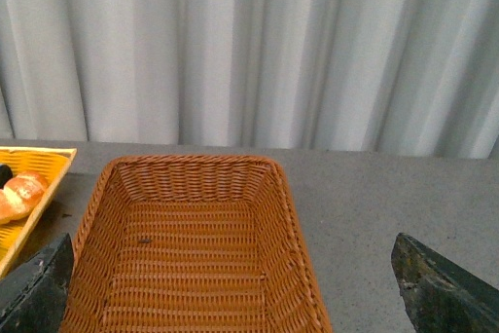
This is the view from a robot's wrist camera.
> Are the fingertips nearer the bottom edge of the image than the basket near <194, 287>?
no
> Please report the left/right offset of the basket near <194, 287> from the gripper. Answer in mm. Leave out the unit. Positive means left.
8
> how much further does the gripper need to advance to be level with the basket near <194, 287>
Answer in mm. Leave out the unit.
216
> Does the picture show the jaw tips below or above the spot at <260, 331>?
above
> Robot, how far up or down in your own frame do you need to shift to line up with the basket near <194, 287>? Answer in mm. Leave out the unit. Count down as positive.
264
